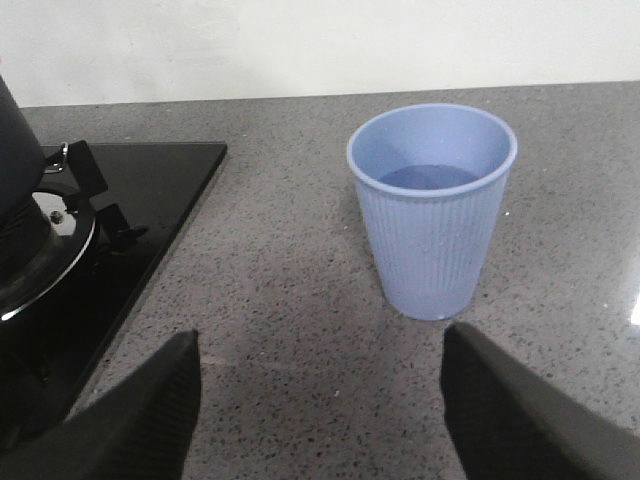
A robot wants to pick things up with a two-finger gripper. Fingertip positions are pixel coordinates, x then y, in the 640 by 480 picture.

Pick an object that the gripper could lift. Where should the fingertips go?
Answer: [[344, 198], [513, 180]]

